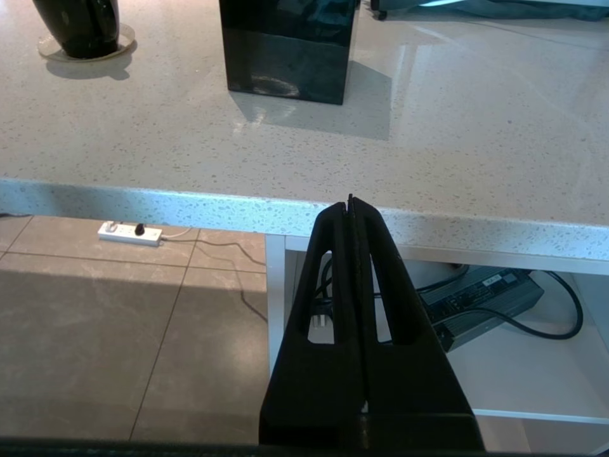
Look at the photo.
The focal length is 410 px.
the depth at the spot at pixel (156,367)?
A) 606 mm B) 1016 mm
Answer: B
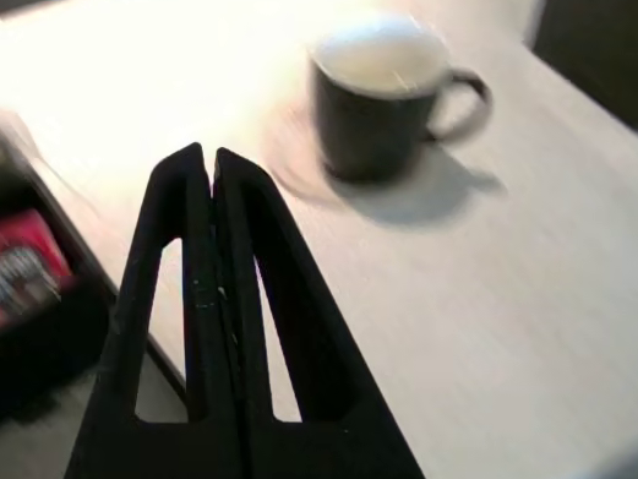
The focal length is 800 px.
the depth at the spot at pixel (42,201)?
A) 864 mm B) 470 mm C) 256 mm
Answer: B
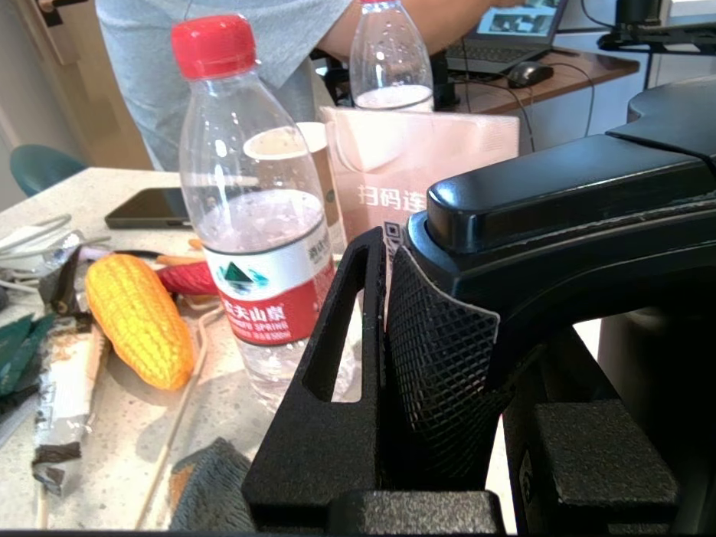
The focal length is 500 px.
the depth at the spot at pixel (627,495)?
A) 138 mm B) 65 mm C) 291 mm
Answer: B
